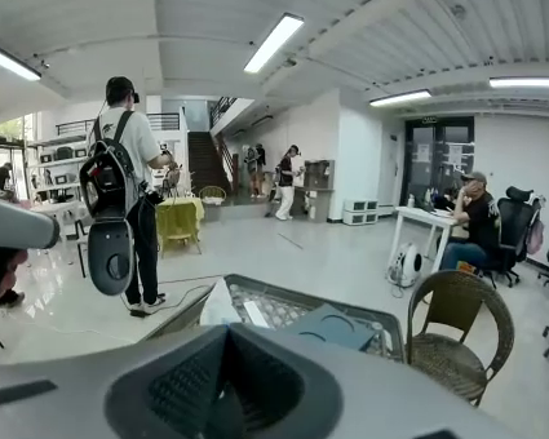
Of point (264,80) and point (124,140), is the latter farther from the camera? No.
Of point (283,122) and point (392,287), is the latter farther from the camera? No.
Of point (238,56) and point (357,149), is the latter farther from the camera? Yes.
